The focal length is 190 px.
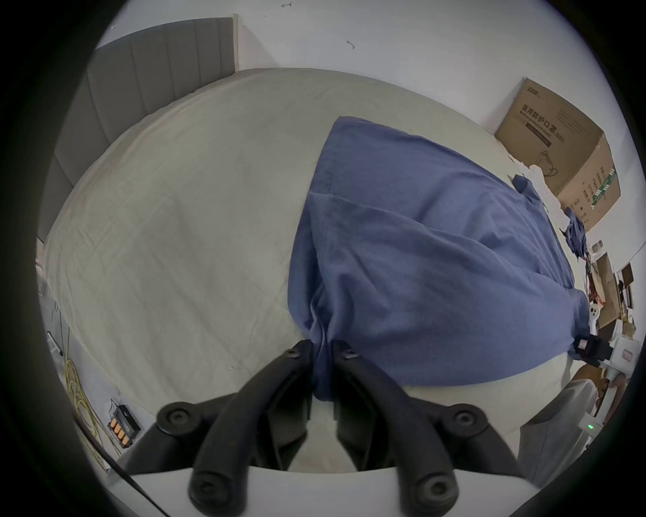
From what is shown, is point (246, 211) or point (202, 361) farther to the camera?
point (246, 211)

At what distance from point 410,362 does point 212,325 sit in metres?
0.141

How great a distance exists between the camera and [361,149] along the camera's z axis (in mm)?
226

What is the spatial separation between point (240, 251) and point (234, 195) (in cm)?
6.4

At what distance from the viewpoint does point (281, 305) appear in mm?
122

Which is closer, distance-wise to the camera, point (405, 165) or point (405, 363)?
point (405, 363)

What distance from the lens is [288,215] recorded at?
157mm

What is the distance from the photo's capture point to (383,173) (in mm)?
205

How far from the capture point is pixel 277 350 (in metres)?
0.108

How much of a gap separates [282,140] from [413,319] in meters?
0.249

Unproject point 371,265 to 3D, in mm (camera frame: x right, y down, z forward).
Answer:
(37, 5, 145)

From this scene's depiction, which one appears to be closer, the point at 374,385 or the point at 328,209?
the point at 374,385

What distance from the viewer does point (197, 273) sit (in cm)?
12.3

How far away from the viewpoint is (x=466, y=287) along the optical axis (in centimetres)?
14.1

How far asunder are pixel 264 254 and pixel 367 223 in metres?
0.089

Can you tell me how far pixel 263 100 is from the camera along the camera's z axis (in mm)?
298

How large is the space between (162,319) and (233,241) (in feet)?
0.272

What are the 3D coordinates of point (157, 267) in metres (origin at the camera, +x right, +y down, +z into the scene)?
(-0.137, 0.007, 0.119)

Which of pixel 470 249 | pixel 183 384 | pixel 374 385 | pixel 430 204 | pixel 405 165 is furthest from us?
pixel 405 165

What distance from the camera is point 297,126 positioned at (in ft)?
0.787

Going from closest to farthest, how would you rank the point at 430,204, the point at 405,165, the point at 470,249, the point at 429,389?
the point at 429,389 < the point at 470,249 < the point at 430,204 < the point at 405,165

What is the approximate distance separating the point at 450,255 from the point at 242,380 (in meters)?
0.190

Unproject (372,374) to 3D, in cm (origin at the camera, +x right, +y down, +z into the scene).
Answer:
(2.1, 4.9, 7.0)
